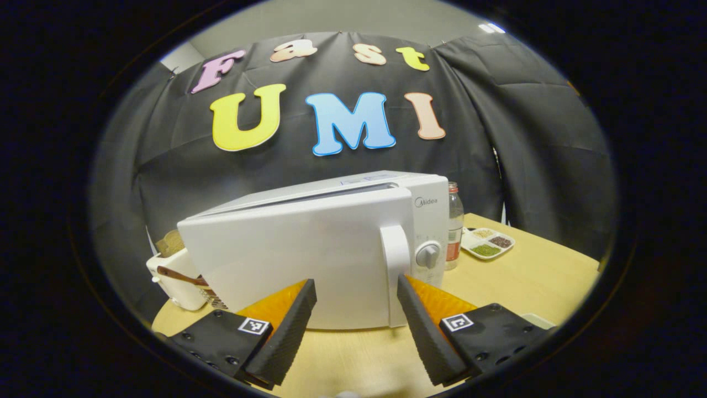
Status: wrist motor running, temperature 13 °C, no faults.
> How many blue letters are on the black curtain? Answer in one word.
One
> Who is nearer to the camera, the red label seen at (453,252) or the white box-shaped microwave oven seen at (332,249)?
the white box-shaped microwave oven
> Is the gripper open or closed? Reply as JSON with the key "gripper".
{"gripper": "open"}
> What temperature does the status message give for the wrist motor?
The wrist motor temperature is given as 13 °C.
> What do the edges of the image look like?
The edges are dark, with a black border around a rounded fisheye view.
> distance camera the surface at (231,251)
6.5 inches
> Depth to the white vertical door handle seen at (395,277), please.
5.7 inches
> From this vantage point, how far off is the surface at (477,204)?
32.3 inches
